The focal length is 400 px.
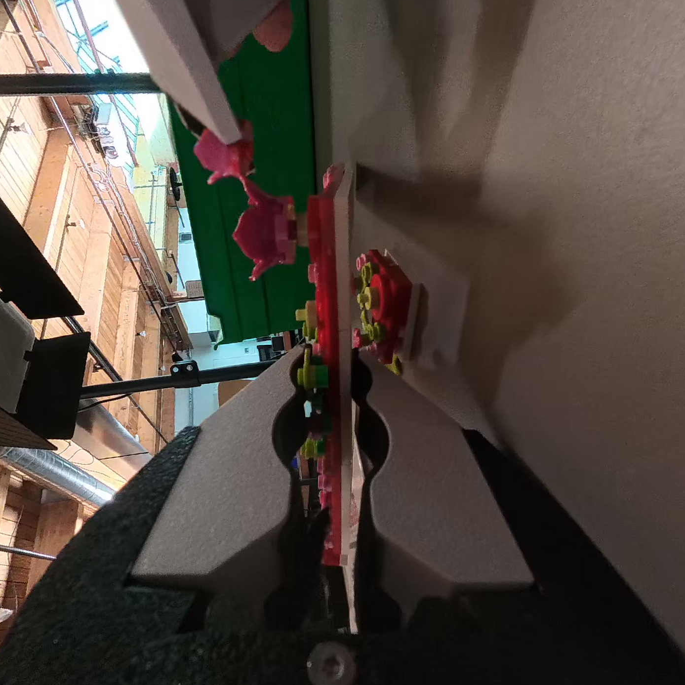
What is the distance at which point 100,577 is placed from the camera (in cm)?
5.8

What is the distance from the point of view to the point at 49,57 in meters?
5.202

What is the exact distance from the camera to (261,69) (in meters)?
0.304

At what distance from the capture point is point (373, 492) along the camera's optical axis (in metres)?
0.075

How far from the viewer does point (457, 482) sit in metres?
0.079

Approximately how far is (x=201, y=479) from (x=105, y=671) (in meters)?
0.035

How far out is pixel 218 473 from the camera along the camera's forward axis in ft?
0.258

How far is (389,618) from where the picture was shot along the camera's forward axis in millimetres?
96

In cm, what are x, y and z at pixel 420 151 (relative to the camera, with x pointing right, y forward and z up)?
(2.3, 13.1, 5.7)

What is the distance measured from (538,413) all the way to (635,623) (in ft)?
0.121

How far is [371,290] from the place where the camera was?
0.142m

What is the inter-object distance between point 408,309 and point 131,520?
0.105 meters

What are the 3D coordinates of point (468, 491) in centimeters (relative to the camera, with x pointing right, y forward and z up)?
(2.5, 7.7, -3.0)

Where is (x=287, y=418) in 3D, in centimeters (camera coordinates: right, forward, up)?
(-1.4, 9.9, -2.0)

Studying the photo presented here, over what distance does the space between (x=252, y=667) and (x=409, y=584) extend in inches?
1.18

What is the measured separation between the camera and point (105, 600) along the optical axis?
0.054 meters
